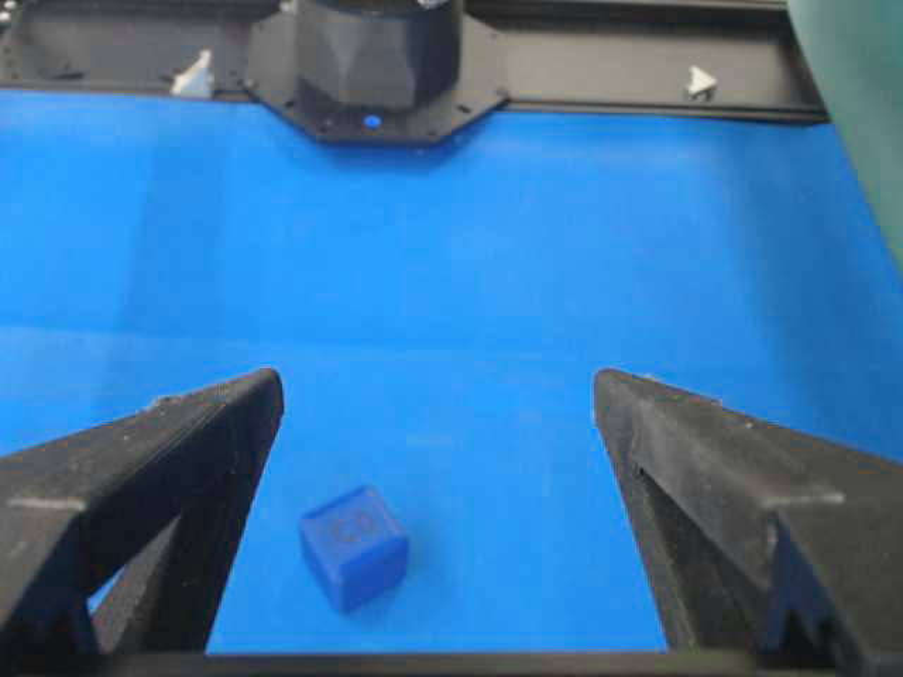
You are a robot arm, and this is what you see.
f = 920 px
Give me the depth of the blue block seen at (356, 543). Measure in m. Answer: Maybe 0.433 meters.
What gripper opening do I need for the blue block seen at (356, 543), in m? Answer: Approximately 0.046 meters.
